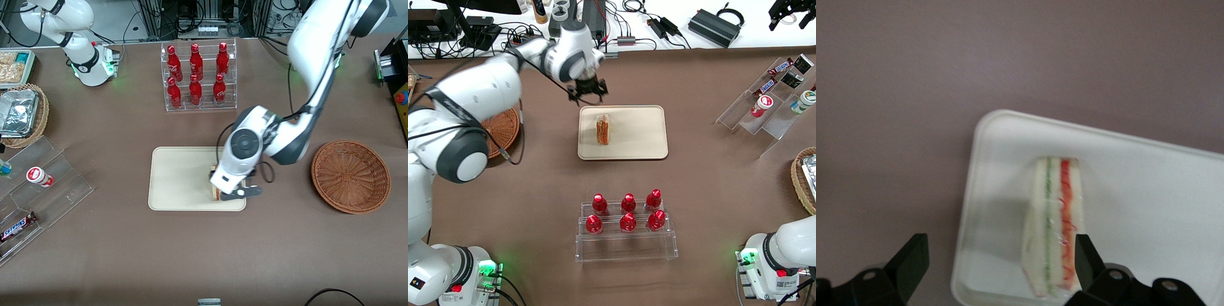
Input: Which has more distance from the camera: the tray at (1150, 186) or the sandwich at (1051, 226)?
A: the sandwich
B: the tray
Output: B: the tray
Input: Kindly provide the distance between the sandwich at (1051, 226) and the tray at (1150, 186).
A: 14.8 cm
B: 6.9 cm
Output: A: 14.8 cm
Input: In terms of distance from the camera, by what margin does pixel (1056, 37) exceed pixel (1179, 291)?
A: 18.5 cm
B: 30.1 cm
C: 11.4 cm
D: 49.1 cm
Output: A: 18.5 cm
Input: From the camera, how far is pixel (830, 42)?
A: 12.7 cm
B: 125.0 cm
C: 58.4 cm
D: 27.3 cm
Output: D: 27.3 cm
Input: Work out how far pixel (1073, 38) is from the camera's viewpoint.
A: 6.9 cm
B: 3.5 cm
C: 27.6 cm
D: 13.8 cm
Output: C: 27.6 cm
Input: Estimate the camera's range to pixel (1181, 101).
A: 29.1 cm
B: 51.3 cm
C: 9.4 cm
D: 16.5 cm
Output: A: 29.1 cm
